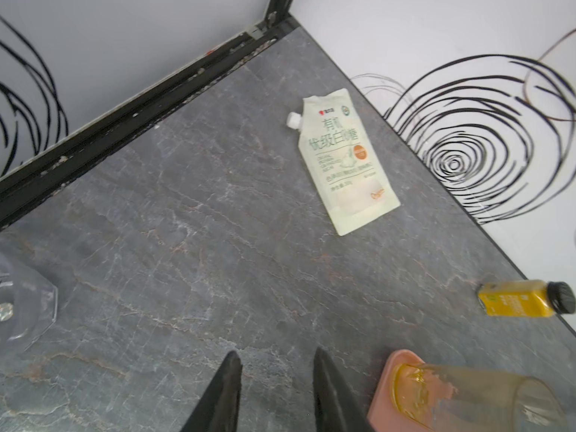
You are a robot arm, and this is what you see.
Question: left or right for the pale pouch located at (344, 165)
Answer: right

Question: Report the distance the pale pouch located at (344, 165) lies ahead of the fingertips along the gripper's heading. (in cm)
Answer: ~31.2 centimetres

